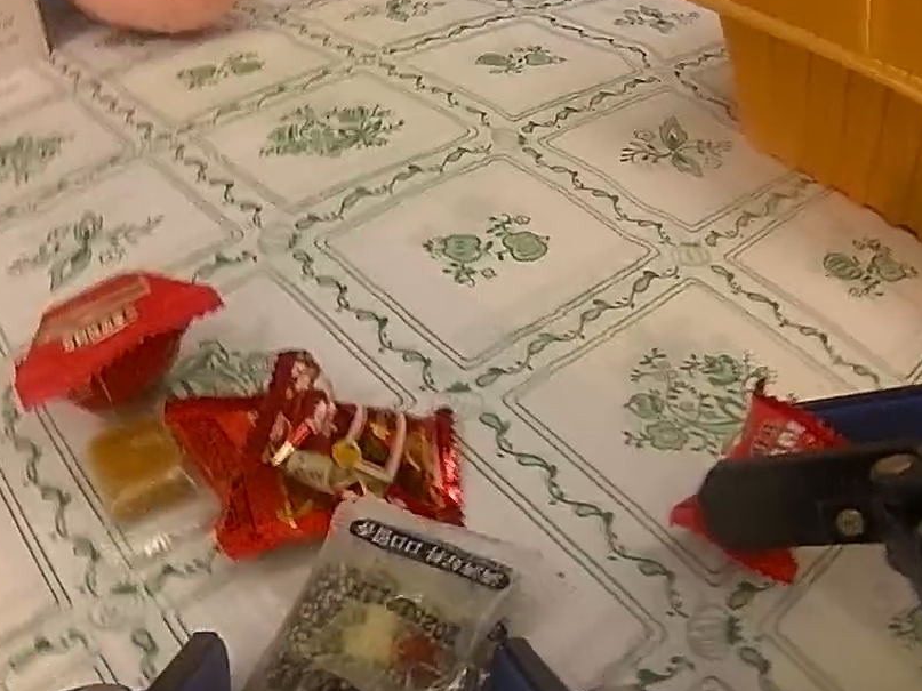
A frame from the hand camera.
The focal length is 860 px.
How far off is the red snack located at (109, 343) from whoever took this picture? approximately 19.3 cm
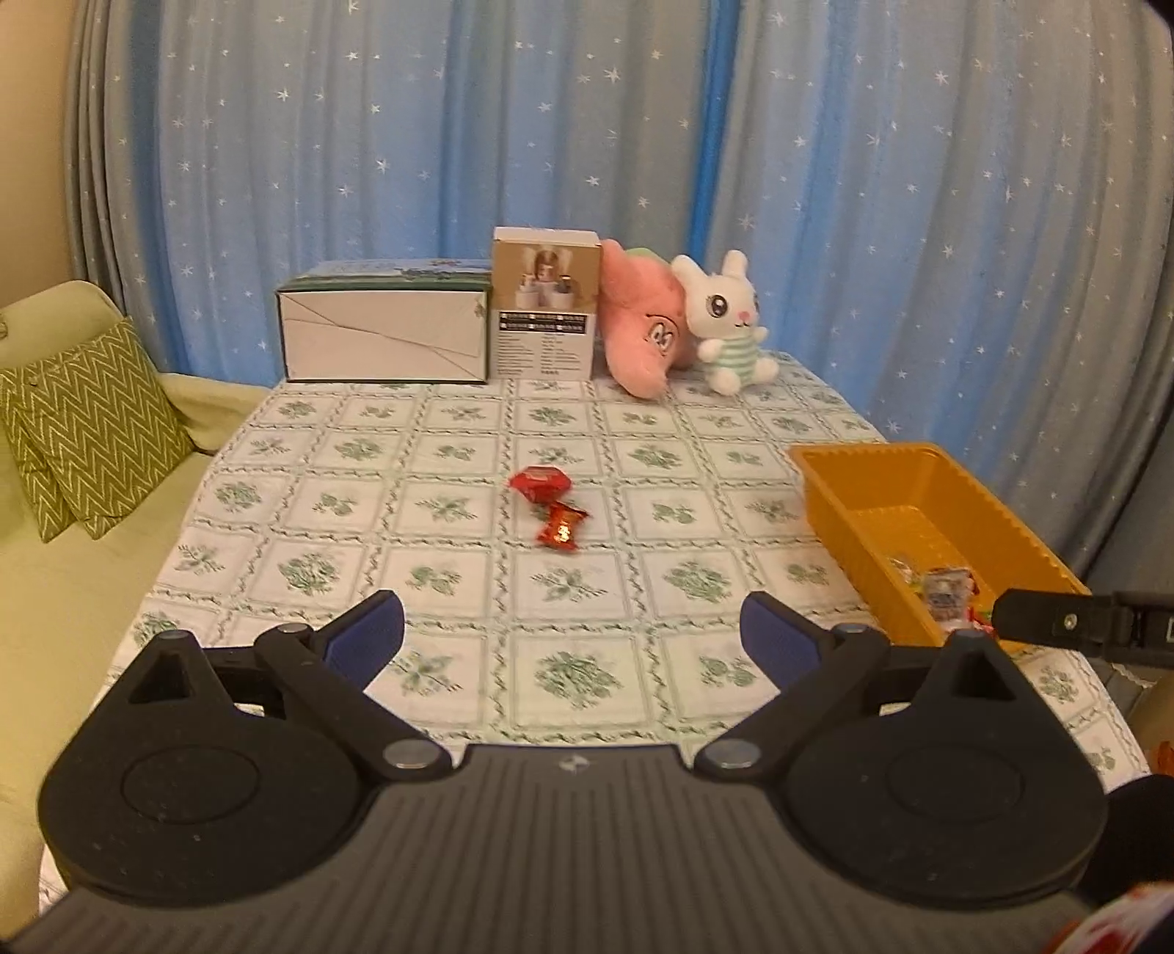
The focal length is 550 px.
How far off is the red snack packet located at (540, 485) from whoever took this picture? approximately 45.9 cm
